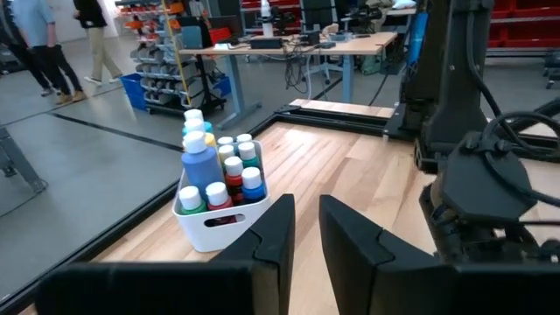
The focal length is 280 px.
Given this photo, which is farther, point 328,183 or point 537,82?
point 537,82

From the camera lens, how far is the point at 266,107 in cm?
334.2

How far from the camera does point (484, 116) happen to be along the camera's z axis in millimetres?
305

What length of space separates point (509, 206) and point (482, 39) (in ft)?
0.628

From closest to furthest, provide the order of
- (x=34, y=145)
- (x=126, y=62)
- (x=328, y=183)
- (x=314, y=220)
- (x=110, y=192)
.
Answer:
(x=314, y=220) < (x=328, y=183) < (x=110, y=192) < (x=34, y=145) < (x=126, y=62)

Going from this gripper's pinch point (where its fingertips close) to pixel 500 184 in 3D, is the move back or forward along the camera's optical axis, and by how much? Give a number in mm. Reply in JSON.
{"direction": "forward", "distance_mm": 114}

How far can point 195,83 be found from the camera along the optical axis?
118.66 inches

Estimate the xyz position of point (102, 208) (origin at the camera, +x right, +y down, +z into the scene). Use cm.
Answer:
(-124.9, 33.8, 195.5)

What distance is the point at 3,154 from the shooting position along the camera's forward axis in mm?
2183

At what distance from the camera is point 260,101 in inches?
139.10

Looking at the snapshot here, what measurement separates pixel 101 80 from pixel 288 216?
5453mm

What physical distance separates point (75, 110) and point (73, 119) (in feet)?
1.296

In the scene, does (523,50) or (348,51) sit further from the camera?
(523,50)

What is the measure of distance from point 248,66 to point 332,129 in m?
4.638

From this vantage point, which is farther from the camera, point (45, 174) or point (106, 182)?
point (45, 174)

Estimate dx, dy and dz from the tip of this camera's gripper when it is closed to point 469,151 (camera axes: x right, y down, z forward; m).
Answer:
(0.149, -0.026, 0.129)

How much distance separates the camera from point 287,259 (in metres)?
0.079

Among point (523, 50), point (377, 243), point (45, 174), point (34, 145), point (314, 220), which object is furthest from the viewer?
point (523, 50)

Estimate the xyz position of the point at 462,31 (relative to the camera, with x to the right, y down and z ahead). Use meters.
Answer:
(0.195, -0.139, 0.304)

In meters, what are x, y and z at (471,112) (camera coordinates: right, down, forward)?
(0.207, -0.052, 0.308)

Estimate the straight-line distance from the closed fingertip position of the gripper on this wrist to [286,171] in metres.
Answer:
0.483

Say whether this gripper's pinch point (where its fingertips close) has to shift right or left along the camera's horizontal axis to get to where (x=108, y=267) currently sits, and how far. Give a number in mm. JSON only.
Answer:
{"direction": "left", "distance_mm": 32}

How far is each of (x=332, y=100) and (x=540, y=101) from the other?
1990 millimetres

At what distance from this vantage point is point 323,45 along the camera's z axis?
2.061 metres

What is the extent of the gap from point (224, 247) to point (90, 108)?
4420 millimetres

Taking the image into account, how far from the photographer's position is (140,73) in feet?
10.841

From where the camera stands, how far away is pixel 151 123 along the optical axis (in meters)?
3.243
